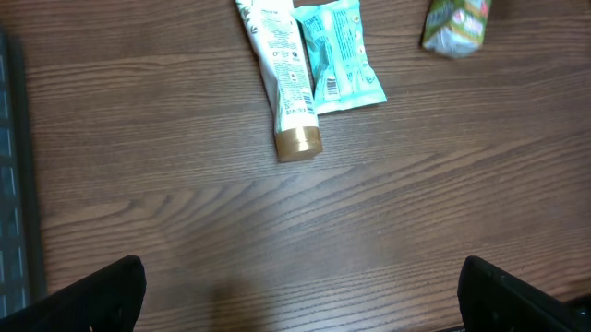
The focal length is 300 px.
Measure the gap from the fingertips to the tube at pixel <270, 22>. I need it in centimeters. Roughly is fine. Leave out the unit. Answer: 30
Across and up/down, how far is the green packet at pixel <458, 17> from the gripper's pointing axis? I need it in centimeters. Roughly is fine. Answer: right: 18, up: 8
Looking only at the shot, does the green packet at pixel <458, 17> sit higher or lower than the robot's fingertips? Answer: higher
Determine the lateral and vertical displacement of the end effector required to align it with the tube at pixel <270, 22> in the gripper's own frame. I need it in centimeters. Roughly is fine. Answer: left: 3, up: 7
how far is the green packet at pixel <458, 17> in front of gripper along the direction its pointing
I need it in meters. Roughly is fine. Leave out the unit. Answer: 0.30
